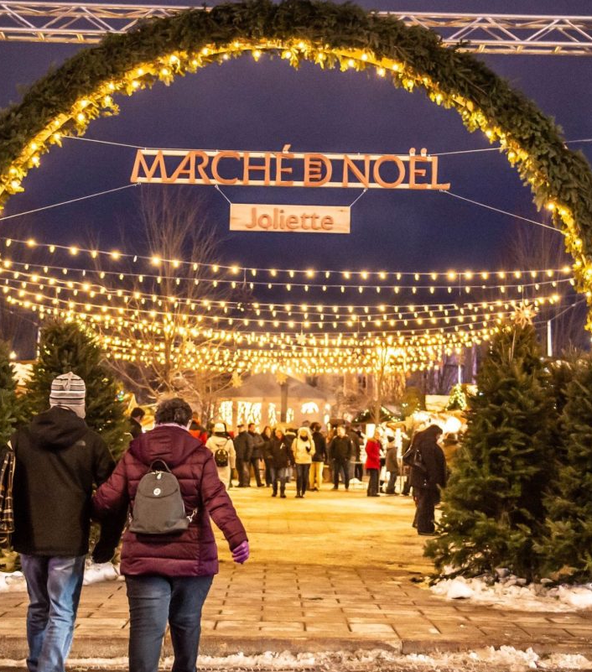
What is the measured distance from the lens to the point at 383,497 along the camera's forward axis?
1014 inches

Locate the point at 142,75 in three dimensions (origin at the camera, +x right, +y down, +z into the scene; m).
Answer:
(-1.54, -2.61, 10.47)

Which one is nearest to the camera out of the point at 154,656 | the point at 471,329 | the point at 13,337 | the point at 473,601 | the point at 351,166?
the point at 154,656

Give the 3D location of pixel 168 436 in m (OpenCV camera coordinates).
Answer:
(-0.67, 0.53, 5.54)

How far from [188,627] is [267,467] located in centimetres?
2185

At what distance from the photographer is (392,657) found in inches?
272

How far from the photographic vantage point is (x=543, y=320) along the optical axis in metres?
48.8

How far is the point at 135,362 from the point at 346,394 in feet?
86.3

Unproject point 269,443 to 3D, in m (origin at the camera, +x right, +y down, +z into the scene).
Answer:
(-0.63, 2.55, 24.96)

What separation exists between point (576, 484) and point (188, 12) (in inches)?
226

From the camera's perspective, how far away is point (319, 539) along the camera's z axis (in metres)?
14.4

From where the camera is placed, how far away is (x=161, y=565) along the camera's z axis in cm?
529

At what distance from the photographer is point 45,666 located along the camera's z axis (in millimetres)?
5461

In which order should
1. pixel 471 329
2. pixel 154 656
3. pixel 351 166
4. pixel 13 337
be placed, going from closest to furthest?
pixel 154 656 → pixel 351 166 → pixel 471 329 → pixel 13 337

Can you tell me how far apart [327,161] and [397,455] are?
1350 centimetres

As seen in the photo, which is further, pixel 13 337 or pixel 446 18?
pixel 13 337

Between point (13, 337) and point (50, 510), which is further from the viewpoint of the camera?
point (13, 337)

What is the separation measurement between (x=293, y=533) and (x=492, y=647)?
8324 mm

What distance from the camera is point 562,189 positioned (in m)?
10.0

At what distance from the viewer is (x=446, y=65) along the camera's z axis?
10128 millimetres

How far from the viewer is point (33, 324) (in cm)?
4741

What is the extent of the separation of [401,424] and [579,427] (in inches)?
801

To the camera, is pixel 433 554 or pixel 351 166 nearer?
pixel 433 554
